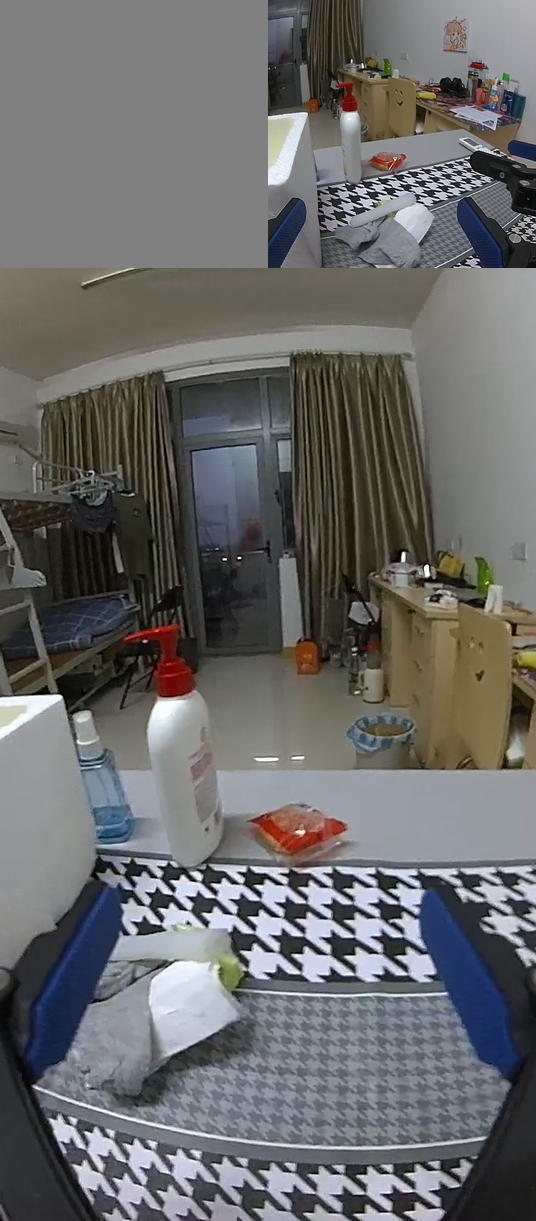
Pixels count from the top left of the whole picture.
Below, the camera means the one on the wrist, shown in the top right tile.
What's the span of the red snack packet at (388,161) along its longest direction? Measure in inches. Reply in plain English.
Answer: Looks like 3.0 inches.
